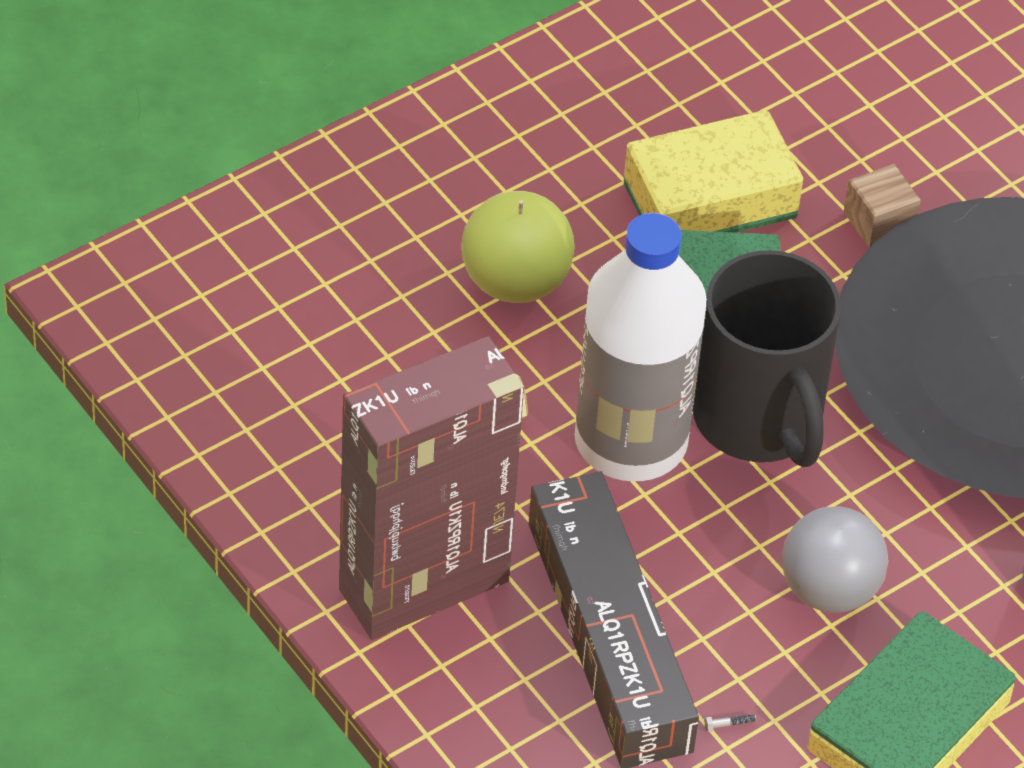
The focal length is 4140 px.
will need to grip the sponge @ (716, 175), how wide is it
0.07 m

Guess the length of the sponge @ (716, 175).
0.10 m

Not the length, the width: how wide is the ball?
0.06 m

